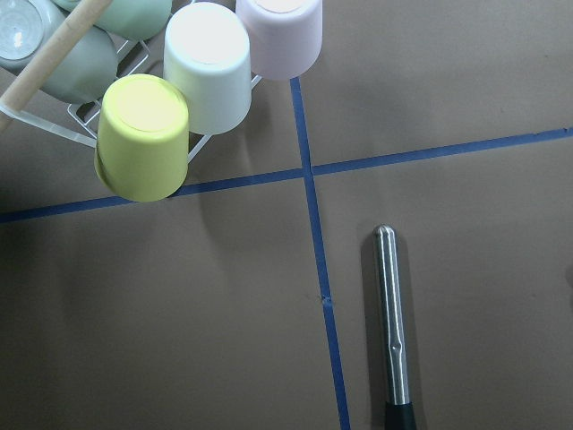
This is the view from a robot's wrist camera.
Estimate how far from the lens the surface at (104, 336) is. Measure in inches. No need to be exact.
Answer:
The surface at (104, 336) sits about 17 in away.
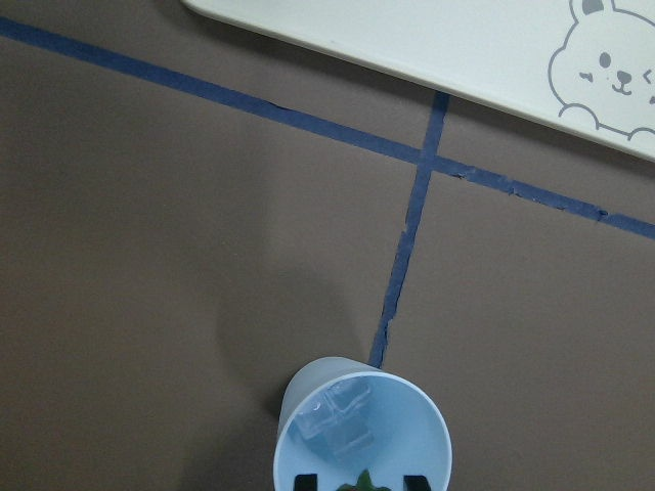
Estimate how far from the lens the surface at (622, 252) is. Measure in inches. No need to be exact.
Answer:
The surface at (622, 252) sits about 13 in away.
